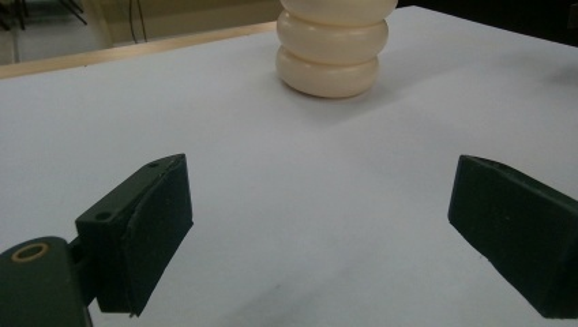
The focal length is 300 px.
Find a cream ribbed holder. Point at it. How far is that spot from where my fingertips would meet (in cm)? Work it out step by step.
Where the fingertips would meet: at (314, 183), depth ≈ 11.4 cm
Cream ribbed holder: at (331, 30), depth ≈ 24.2 cm
Ahead = object depth − fingertip depth = 24.2 − 11.4 = 12.8 cm
Right of the fingertips ≈ 2.5 cm
Down from the fingertips ≈ -11.7 cm
Distance = √(ahead² + right² + down²) = √(12.8² + 2.5² + (-11.7)²) = 17.5 cm
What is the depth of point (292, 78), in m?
0.276
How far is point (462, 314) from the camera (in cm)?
13.6
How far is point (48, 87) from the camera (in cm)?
27.0
